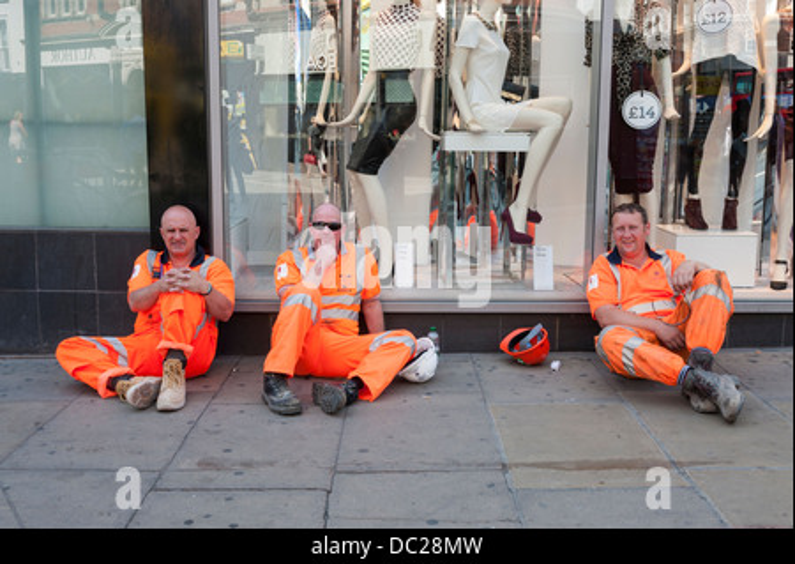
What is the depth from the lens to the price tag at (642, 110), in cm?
548.8
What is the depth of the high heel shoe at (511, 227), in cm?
584.4
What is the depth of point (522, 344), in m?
4.98
